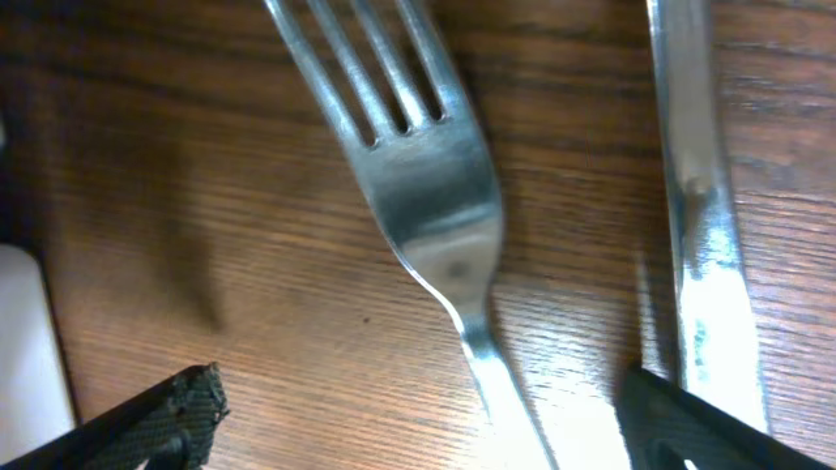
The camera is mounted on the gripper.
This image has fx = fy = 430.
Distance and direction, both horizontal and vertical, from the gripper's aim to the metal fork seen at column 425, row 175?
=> You point straight at the metal fork seen at column 425, row 175 after moving 0.2 centimetres to the right and 4.6 centimetres up.
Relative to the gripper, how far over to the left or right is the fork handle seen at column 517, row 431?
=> The lateral offset of the fork handle seen at column 517, row 431 from the gripper fingertips is 2.6 centimetres to the right.
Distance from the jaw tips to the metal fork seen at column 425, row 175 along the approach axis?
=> The forward offset of the metal fork seen at column 425, row 175 from the gripper's fingertips along the tool axis is 1.2 centimetres.
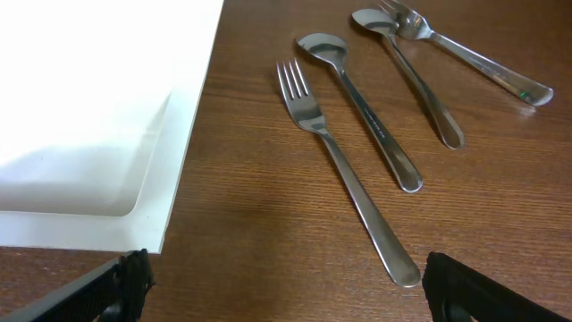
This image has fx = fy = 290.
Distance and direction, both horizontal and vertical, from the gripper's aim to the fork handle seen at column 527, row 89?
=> You point straight at the fork handle seen at column 527, row 89 after moving 22.5 centimetres to the right and 2.0 centimetres up.
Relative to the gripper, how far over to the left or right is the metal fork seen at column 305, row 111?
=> The lateral offset of the metal fork seen at column 305, row 111 from the gripper fingertips is 1.8 centimetres to the right.
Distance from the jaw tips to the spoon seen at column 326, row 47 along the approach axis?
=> The forward offset of the spoon seen at column 326, row 47 from the gripper's fingertips along the tool axis is 23.8 centimetres.
